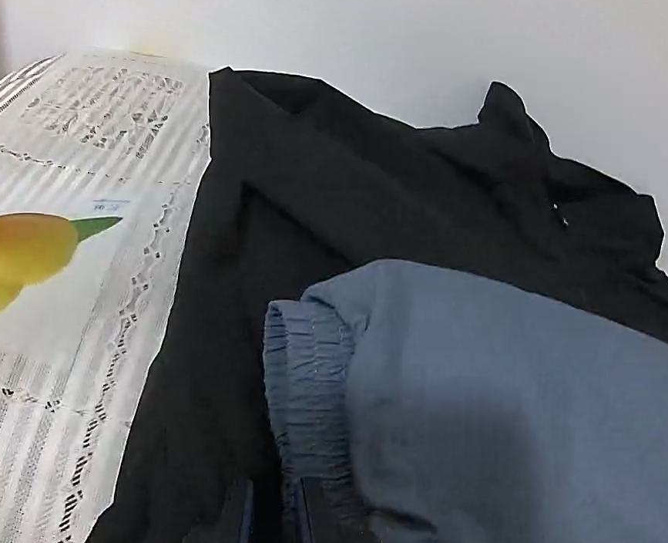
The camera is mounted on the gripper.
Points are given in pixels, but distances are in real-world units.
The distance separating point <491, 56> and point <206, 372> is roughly 309mm.
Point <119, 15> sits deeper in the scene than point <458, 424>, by 162mm.
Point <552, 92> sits 327mm from the camera.
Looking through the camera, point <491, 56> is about 315mm away.
